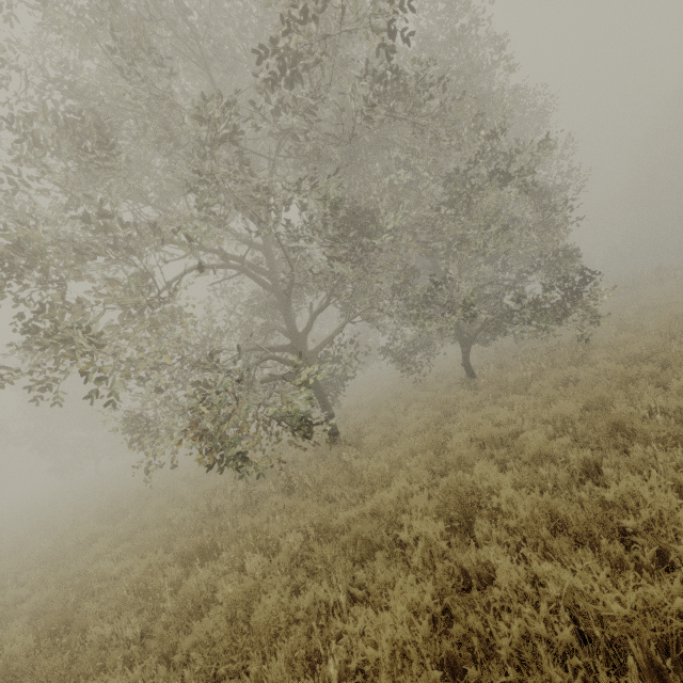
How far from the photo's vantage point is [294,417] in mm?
7242

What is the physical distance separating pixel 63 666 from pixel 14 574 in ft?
26.8

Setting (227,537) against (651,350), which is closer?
(227,537)

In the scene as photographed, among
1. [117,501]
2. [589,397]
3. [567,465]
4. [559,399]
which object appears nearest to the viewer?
[567,465]

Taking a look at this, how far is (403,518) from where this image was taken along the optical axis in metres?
5.10

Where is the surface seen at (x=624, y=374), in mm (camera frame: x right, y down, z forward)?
(6206, 713, 7480)

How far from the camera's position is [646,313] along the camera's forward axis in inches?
591

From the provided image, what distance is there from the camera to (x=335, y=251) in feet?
30.9

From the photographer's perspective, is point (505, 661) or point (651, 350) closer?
point (505, 661)

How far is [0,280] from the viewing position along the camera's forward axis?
629 centimetres

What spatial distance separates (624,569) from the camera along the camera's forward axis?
2.97 metres

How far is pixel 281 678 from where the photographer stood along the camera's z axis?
3.19 m

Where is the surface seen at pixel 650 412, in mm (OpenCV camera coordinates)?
(5495, 1262, 6074)

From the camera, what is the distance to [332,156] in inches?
423

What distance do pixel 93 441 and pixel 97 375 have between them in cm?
663

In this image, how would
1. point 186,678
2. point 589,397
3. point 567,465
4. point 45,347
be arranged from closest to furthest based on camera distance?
point 186,678
point 567,465
point 45,347
point 589,397

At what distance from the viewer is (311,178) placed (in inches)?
255

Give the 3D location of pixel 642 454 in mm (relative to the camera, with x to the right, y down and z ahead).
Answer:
(4007, 1496, 4539)

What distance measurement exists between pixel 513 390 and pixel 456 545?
6.35m

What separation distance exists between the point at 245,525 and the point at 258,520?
0.34 metres

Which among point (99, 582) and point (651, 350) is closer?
point (99, 582)

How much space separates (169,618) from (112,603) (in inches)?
69.0
